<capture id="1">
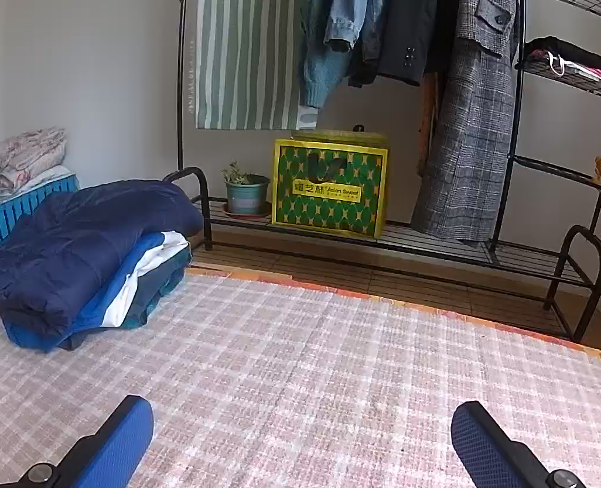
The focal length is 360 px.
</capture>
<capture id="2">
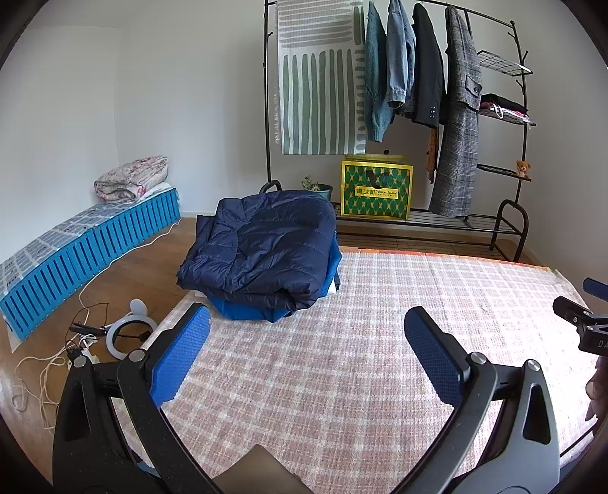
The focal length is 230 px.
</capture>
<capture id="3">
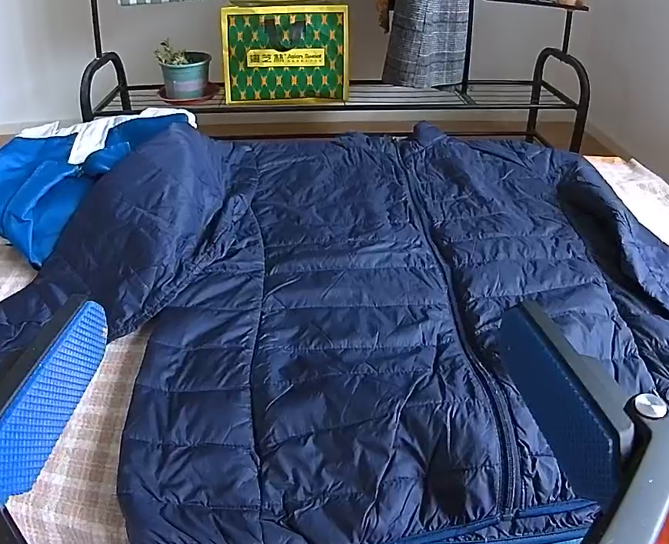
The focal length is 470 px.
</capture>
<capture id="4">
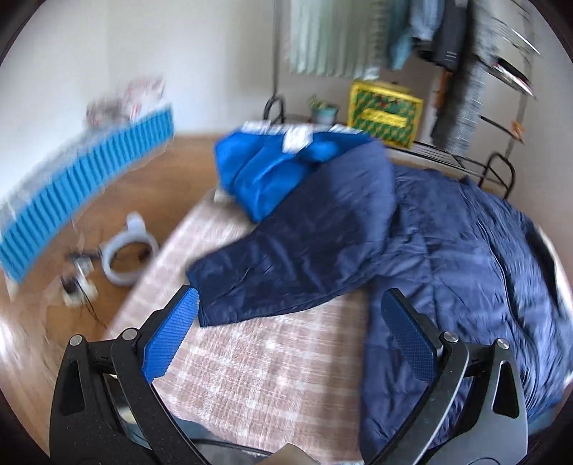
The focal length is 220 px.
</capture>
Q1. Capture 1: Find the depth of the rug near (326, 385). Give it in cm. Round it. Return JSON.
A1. {"value_cm": 40}

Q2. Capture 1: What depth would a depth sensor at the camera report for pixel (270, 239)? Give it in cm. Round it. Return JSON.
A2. {"value_cm": 163}

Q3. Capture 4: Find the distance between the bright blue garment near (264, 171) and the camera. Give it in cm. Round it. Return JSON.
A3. {"value_cm": 40}

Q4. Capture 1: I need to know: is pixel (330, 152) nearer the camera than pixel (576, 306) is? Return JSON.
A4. {"value": true}

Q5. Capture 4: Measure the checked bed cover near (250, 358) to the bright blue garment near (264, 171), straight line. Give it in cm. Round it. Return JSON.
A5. {"value_cm": 31}

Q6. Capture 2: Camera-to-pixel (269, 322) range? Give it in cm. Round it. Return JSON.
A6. {"value_cm": 44}

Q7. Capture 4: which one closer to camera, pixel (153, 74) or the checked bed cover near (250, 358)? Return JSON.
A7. {"value": "checked bed cover near (250, 358)"}

